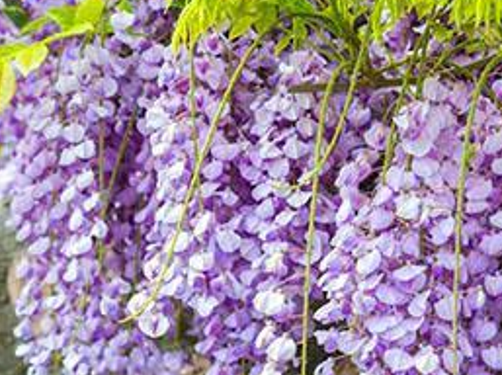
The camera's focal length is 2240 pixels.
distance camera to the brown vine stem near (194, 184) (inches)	77.8
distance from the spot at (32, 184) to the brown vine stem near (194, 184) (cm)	29.2
